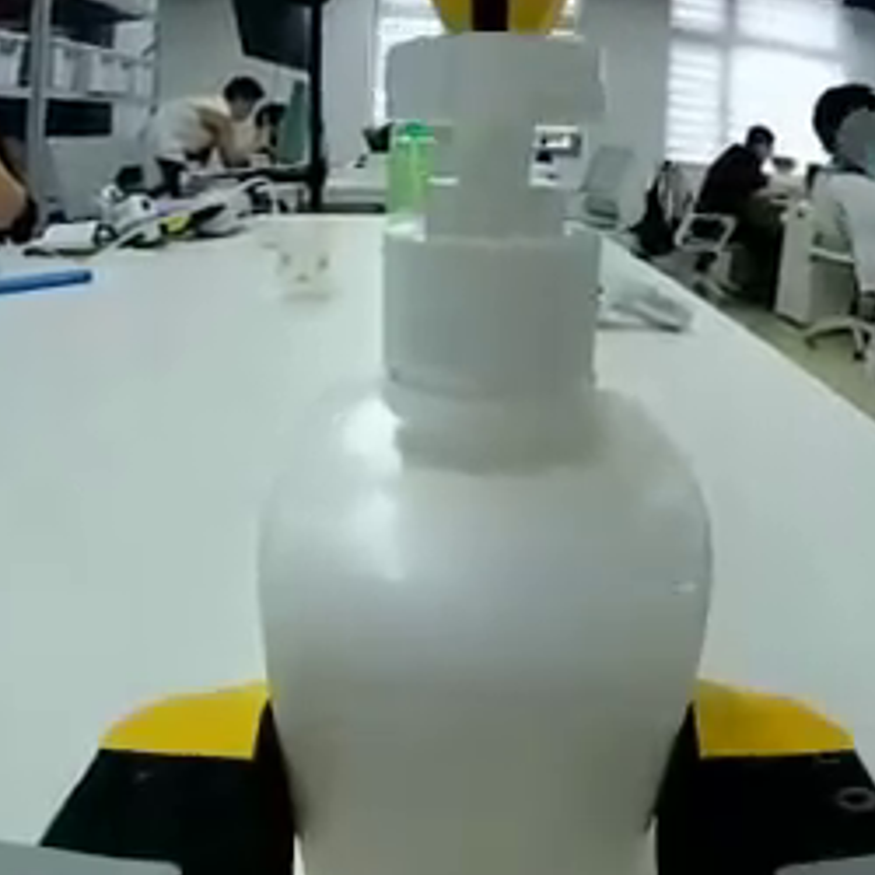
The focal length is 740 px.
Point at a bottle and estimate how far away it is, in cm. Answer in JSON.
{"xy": [481, 530], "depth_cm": 8.6}
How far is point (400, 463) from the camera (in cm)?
9.2
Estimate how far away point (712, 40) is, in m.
5.637
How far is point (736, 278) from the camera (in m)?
4.902
